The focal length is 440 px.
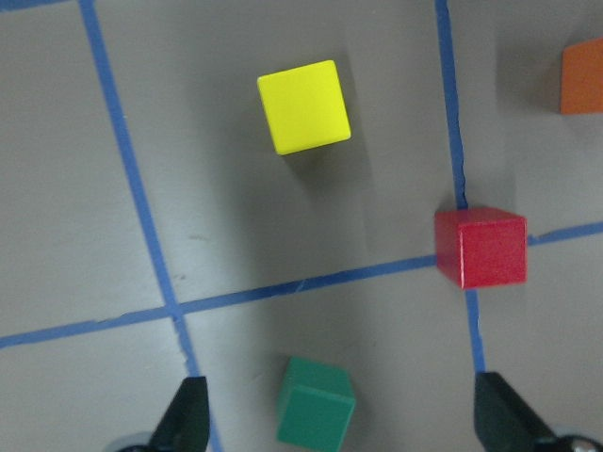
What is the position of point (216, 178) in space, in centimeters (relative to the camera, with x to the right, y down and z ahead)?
(-6.8, -3.4, 32.1)

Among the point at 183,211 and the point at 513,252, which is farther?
the point at 183,211

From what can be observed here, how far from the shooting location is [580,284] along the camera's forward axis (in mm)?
362

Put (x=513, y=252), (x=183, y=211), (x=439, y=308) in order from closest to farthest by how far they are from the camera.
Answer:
(x=513, y=252) → (x=183, y=211) → (x=439, y=308)

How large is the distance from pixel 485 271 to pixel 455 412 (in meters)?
0.16

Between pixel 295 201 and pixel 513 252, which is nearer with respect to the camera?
pixel 513 252

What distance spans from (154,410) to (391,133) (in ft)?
0.98

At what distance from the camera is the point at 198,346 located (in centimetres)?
35.8

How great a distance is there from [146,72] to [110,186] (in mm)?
85

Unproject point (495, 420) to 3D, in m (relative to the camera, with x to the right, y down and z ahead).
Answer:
(0.052, 0.055, 0.123)

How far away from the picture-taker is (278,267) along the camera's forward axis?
1.125 feet

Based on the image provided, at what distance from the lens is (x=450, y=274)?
321 mm

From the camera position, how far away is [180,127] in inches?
12.16

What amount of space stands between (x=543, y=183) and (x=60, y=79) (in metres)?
0.35

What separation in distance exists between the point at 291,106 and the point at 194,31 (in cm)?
8.8

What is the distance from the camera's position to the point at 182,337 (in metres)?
0.35

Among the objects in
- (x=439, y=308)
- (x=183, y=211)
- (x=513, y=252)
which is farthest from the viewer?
(x=439, y=308)

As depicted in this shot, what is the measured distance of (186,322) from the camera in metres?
0.35

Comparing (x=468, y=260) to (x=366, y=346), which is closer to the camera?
(x=468, y=260)

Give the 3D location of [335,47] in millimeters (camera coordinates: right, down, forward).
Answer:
(18, -120, 298)

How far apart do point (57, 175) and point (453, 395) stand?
364 mm

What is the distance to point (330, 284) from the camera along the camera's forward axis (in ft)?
1.15

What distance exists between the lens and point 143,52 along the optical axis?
29.3cm
